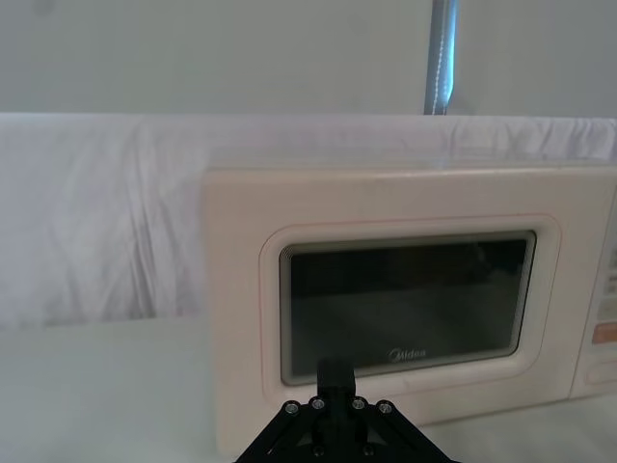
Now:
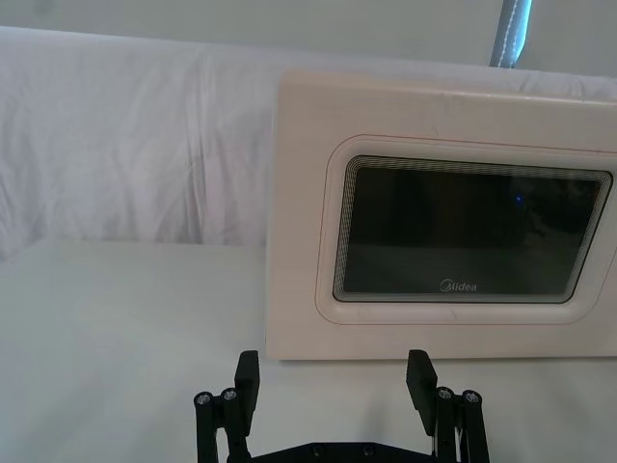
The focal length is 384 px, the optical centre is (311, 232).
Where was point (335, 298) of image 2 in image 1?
[284, 383]
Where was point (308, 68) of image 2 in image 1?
[248, 130]
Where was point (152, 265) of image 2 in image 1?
[98, 351]
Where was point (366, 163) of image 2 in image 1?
[299, 250]
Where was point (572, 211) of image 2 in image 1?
[504, 269]
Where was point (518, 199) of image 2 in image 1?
[452, 264]
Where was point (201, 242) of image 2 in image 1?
[153, 314]
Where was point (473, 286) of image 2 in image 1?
[422, 352]
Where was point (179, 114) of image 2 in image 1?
[119, 186]
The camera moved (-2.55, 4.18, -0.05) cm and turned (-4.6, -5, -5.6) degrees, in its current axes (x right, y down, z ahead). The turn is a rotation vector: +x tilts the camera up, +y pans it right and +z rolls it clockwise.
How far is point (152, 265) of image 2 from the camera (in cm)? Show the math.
In image 1: (98, 351)
Lens distortion: small
Without the rotation = (98, 351) rotated by (4.6, 5, 5.6) degrees = (135, 295)
Shift in y = 295 - 265 = 30 px
Pixels from centre = 295 - 232 = 63 px
Depth = (focal length * move down - pixels from centre * move ahead) / shift = (384 * 4.18 - 63 * (-0.05)) / 30 = (1605.12 - (-3.15)) / 30 = 1608.27 / 30 = 53.6 cm
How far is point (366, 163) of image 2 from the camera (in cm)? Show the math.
In image 1: (299, 250)
Lens distortion: small
Without the rotation = (299, 250) rotated by (4.6, 5, 5.6) degrees = (332, 220)
Shift in y = 220 - 163 = 57 px
Pixels from centre = 220 - 232 = -12 px
Depth = (focal length * move down - pixels from centre * move ahead) / shift = (384 * 4.18 - (-12) * (-0.05)) / 57 = (1605.12 - 0.6) / 57 = 1604.52 / 57 = 28.1 cm
